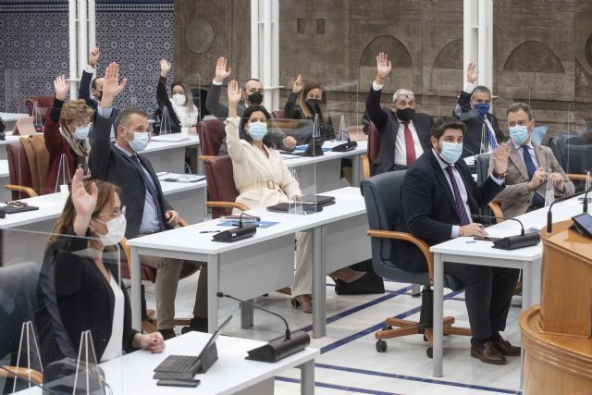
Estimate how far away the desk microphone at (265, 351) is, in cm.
604.8
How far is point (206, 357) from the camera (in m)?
5.81
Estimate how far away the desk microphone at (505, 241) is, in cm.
856.2
